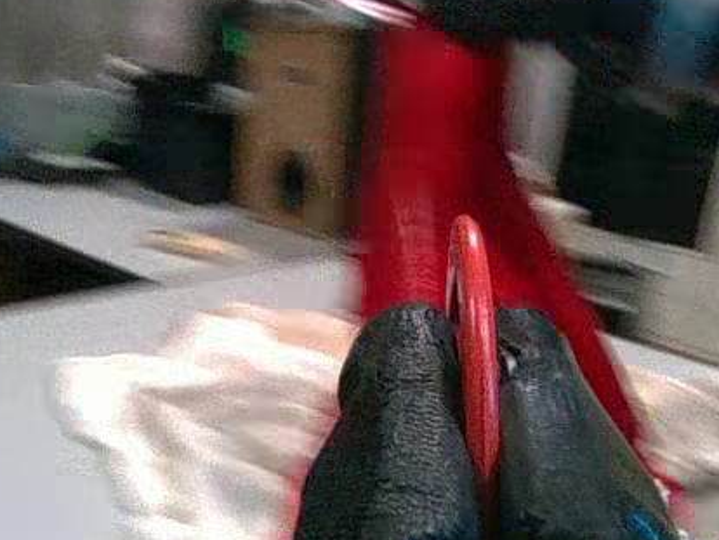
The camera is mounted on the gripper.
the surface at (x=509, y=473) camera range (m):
0.061
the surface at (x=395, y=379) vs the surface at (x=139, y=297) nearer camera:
surface at (x=395, y=379)
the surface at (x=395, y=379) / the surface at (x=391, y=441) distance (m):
0.009
